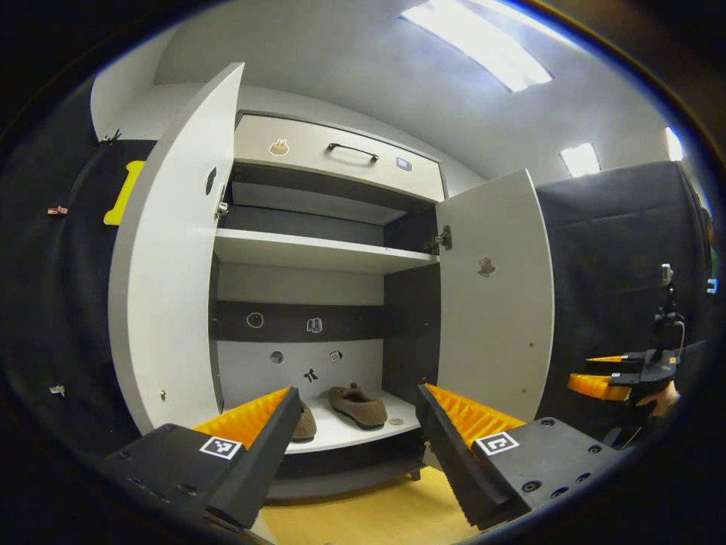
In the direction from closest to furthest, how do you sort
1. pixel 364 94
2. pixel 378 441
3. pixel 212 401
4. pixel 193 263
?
pixel 193 263
pixel 212 401
pixel 378 441
pixel 364 94

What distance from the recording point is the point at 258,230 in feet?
2.044

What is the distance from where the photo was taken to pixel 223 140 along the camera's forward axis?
230 mm

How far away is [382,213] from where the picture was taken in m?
0.686

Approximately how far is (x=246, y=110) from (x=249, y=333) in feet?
2.061

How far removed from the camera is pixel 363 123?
1.495 m

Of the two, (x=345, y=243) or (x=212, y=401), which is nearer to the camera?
(x=212, y=401)

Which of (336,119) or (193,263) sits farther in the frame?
(336,119)

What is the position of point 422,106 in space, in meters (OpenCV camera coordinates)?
(0.460, -1.423, 1.378)

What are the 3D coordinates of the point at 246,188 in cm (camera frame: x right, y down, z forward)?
(-27.1, -22.5, 49.1)

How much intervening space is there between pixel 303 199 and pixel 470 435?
61.7 cm

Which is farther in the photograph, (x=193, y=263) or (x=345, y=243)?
(x=345, y=243)

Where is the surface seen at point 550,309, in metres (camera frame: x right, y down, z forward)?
(0.287, 0.063, 0.285)

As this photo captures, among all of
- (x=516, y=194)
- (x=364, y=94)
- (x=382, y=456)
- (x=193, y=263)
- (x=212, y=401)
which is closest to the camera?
(x=193, y=263)

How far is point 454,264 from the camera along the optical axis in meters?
0.494

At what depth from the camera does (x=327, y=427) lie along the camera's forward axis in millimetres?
452

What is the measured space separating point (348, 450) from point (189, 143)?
849 mm

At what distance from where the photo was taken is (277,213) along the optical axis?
0.652 metres

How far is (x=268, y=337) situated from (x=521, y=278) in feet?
1.976

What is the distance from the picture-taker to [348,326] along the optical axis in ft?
2.278

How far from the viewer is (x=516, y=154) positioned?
1643 millimetres

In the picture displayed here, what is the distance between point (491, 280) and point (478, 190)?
21.6 centimetres

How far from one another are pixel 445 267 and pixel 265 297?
460mm
